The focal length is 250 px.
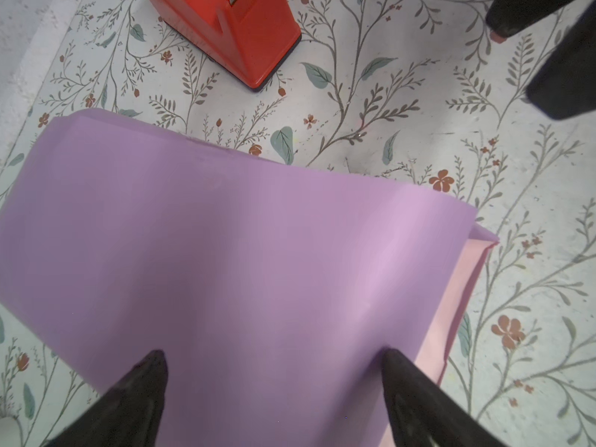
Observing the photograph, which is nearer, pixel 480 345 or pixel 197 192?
pixel 197 192

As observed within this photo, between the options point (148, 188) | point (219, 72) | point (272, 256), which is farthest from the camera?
point (219, 72)

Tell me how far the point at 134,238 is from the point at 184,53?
21.0 centimetres

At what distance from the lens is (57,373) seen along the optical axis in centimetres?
21.6

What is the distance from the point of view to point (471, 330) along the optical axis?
0.152 m

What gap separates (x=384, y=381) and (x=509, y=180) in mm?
139

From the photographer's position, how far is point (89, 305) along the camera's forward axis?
0.377 ft

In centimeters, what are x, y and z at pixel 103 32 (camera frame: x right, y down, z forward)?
(-23.1, -21.3, 28.0)

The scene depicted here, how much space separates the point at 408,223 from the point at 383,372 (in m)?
0.053

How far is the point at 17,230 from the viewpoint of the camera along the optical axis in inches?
5.74

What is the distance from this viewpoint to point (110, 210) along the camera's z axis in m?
0.127

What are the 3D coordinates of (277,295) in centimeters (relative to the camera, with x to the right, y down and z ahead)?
(-0.8, 2.4, 9.1)

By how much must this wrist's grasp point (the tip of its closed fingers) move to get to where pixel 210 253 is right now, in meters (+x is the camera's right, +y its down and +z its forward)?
(-0.031, -0.038, 0.009)

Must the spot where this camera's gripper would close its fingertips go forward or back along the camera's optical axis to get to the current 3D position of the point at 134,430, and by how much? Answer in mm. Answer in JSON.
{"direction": "back", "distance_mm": 22}

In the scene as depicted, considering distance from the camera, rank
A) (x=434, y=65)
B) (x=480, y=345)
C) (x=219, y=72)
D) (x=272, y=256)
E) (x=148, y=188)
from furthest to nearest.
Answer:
1. (x=219, y=72)
2. (x=434, y=65)
3. (x=480, y=345)
4. (x=148, y=188)
5. (x=272, y=256)

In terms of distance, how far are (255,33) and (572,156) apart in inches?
8.20

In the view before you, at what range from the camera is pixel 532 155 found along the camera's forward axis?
159 millimetres

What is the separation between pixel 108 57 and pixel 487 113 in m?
0.369

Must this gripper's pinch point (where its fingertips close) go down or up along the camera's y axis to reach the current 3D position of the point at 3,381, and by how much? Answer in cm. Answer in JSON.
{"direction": "down", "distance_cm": 10.0}

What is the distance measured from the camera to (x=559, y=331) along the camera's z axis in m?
0.143

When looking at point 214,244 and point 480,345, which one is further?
point 480,345

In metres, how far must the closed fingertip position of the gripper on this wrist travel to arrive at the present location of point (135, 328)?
0.065

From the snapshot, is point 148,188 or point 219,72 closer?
point 148,188

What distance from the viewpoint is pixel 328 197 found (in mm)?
96

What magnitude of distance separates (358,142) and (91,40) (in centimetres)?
34.4

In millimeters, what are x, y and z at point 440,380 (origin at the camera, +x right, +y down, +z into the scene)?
(82, 85, 152)

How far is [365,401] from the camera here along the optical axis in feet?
0.290
